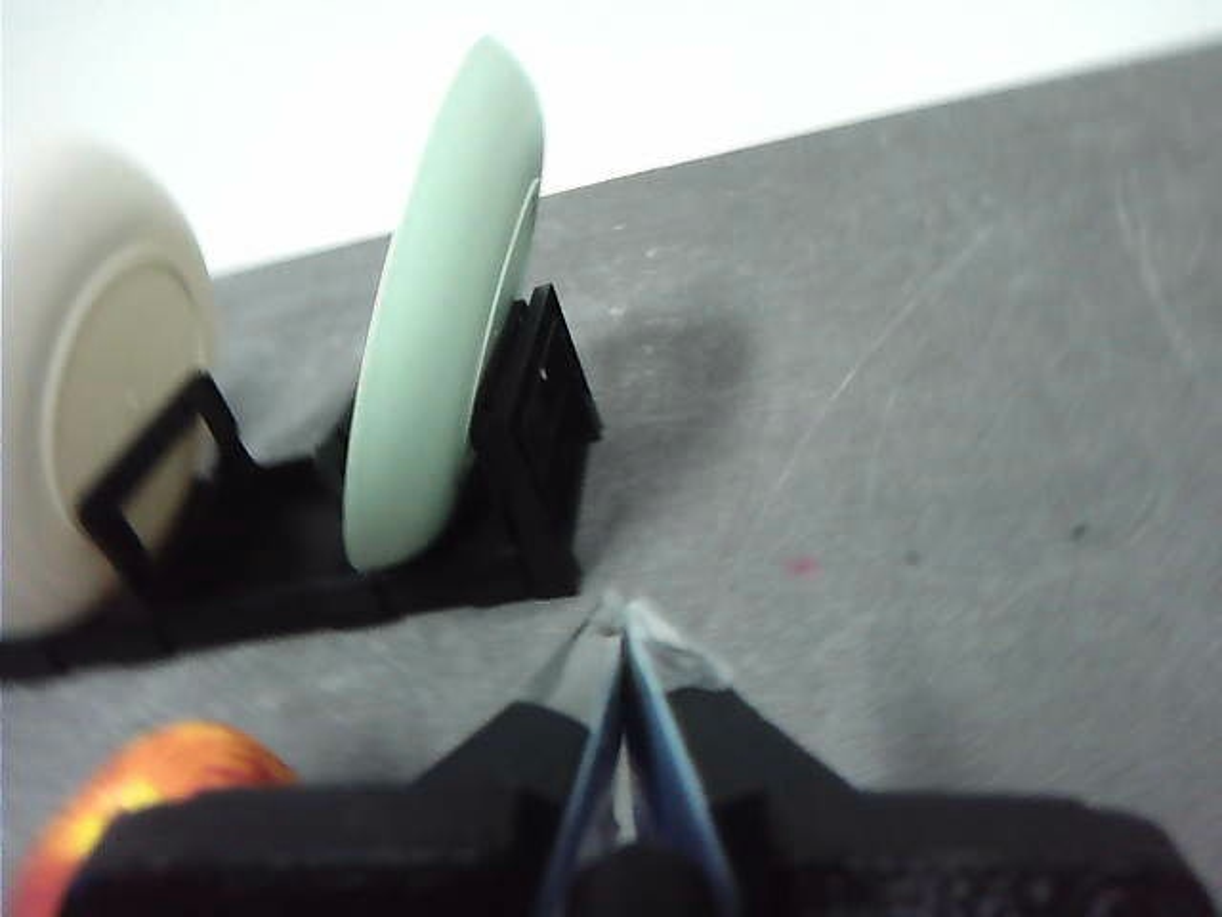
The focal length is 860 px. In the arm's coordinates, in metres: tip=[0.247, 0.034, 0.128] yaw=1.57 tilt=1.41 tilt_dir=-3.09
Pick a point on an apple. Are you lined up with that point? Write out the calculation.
Apple: at (180, 761)
Spot straight below the gripper: below the picture
Error right in the picture ≈ -0.132 m
Error up in the picture ≈ 0.047 m
Picture right, in the arm's axes = (cos(yaw), sin(yaw)) = (cos(1.57), sin(1.57)) = (0.001, 1.000)
Picture up, in the arm's axes = (-sin(yaw), cos(yaw)) = (-1.000, 0.001)
Move = error right × picture right + error up × picture up = -0.132 × (0.001, 1.000) + 0.047 × (-1.000, 0.001) = (-0.047, -0.132) m
Goal = tip + move = (0.247, 0.034) + (-0.047, -0.132) = (0.200, -0.098) m
Length of the move = √((-0.047)² + (-0.132)²) = 0.140 m
Lined up (within 0.02 m)? 0.140 ≥ 0.02, so no
